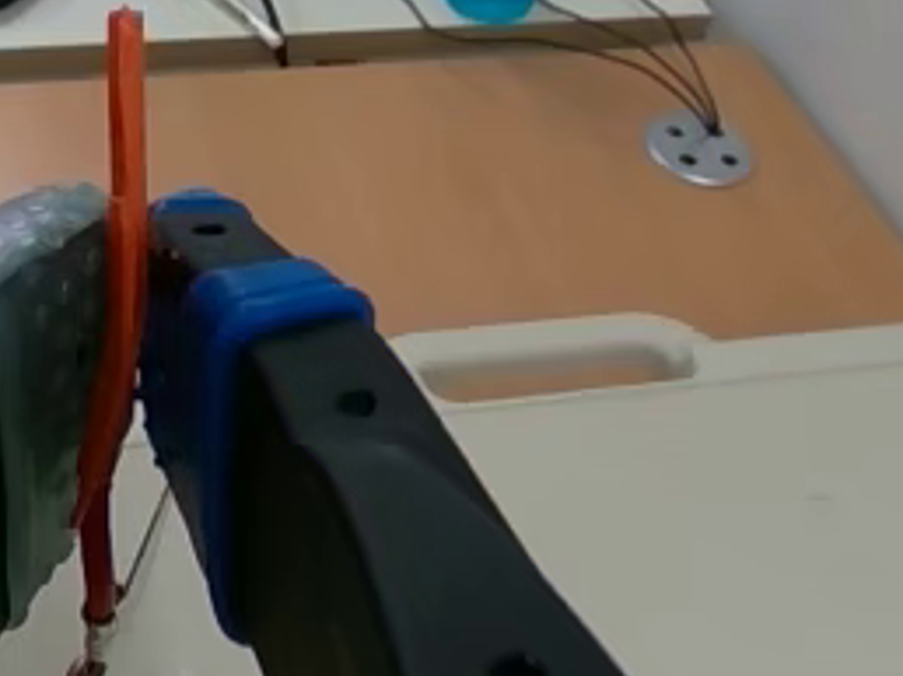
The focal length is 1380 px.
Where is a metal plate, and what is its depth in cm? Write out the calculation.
Position in the image: (684, 148)
Edges: (645, 135), (753, 165)
Size in the image = √((753 − 645)² + (165 − 135)²) = 112 px
Real size ≈ 7.4 cm
Depth = focal length × real size ÷ size in the image = 1380 × 7.4 ÷ 112 = 91.2 cm
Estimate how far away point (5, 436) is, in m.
0.105
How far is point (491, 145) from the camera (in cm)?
91.4
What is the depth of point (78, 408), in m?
0.120
